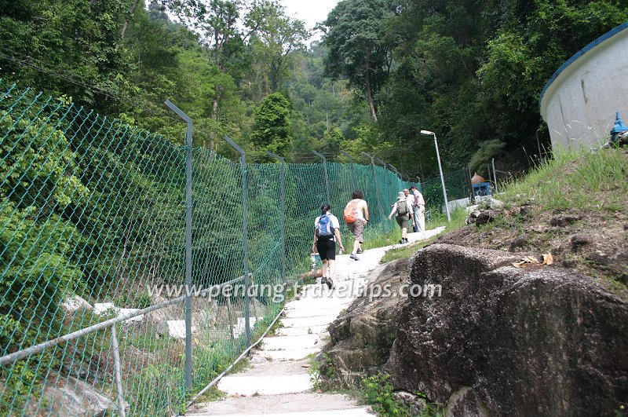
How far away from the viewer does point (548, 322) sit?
9.96ft

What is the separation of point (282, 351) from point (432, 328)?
2.70 meters

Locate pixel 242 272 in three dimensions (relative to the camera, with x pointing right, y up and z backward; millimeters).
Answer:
(-895, -792, -6027)

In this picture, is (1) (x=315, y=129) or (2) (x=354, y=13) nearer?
(2) (x=354, y=13)

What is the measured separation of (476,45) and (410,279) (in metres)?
27.5

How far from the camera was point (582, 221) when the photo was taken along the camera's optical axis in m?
4.11

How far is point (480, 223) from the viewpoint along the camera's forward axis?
5.13 metres

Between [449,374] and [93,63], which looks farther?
[93,63]

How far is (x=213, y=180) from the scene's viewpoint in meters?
5.47

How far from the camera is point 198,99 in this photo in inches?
986

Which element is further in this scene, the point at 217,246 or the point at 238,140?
the point at 238,140

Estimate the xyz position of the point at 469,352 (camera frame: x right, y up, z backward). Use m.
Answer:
(1.15, -1.07, -3.58)

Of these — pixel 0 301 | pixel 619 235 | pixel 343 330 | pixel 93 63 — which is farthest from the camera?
pixel 93 63

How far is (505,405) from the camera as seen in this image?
10.6ft

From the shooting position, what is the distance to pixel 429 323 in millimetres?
3965

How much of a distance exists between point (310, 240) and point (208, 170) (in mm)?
5289

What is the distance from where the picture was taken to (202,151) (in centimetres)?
504

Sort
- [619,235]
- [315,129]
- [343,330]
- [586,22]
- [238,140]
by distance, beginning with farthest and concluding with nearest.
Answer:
1. [315,129]
2. [238,140]
3. [586,22]
4. [343,330]
5. [619,235]

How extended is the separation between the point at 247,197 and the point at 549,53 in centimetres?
1697

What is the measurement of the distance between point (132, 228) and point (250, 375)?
220cm

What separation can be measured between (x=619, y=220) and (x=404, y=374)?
2142 millimetres

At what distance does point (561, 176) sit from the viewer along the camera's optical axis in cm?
570

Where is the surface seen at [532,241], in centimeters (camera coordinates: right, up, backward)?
(186, -28, -412)
